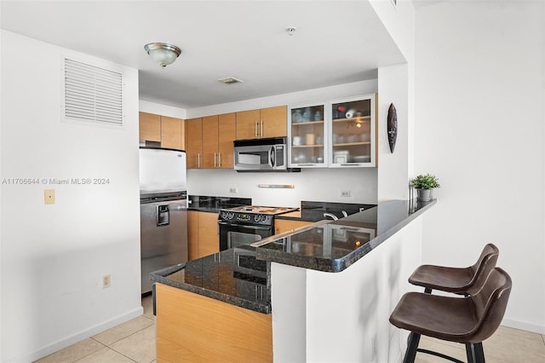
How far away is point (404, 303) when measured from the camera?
1.63 metres

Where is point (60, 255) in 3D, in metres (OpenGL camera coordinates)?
(-1.67, -0.58, -2.50)

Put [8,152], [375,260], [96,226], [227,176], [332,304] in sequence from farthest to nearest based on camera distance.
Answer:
[227,176] > [96,226] > [8,152] > [375,260] > [332,304]

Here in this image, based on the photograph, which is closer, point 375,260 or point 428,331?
point 428,331

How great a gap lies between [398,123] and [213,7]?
1.89m

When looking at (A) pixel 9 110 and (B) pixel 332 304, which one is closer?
(B) pixel 332 304

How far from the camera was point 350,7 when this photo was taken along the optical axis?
1.85 meters

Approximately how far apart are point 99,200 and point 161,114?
2.14 meters

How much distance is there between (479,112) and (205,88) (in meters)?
2.79

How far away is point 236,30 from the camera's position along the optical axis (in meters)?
2.17

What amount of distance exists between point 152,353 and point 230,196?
2.53 metres

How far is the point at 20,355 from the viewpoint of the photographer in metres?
2.26

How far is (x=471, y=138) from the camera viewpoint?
294cm

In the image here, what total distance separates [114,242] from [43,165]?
2.85 ft

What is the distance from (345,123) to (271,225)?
4.42ft

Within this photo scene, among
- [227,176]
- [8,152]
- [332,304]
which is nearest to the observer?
[332,304]

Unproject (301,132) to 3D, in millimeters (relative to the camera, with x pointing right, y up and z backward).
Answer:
(339, 566, -3674)

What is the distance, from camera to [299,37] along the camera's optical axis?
2264mm

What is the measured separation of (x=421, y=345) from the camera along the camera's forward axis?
2.53 metres

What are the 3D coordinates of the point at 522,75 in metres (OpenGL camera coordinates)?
(2.14, 0.91, -2.72)

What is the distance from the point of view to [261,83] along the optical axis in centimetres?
351

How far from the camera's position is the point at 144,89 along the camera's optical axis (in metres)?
3.77

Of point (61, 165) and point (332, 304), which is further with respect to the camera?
point (61, 165)
